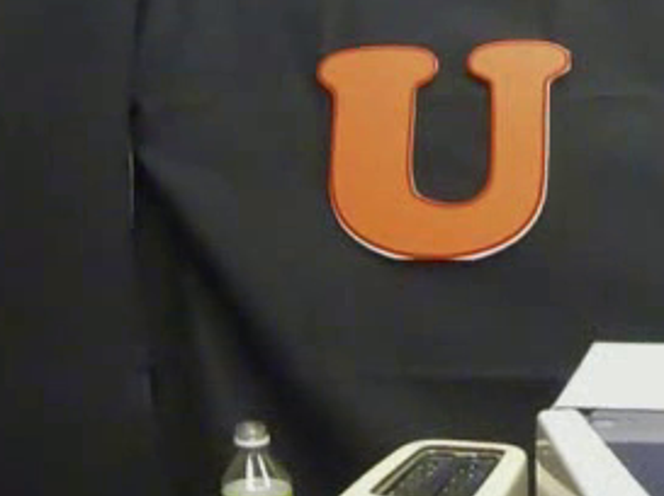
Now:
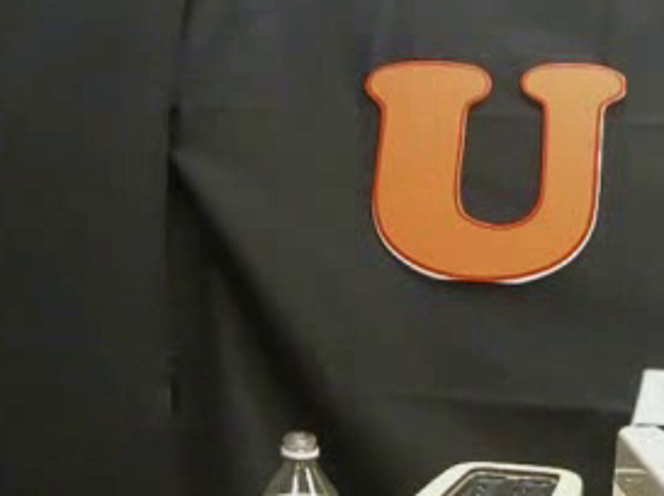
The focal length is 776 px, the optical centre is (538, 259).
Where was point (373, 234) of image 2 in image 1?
[331, 218]
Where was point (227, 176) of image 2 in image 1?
[189, 170]
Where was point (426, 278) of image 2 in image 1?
[385, 259]
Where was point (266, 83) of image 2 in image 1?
[220, 78]
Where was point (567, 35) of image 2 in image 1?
[512, 11]
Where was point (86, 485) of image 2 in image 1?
[76, 475]
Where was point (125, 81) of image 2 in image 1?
[83, 87]
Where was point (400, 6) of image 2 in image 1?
out of view
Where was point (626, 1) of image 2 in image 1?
out of view
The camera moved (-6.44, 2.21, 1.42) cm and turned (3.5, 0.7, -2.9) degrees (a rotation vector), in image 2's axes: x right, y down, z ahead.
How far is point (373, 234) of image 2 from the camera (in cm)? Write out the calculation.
Match in image 1: (331, 218)
Lens distortion: too large to triangulate
Depth ~ 87.4 cm
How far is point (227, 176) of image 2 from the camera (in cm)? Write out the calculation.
Match in image 1: (189, 170)
Lens distortion: too large to triangulate
Depth ~ 87.5 cm
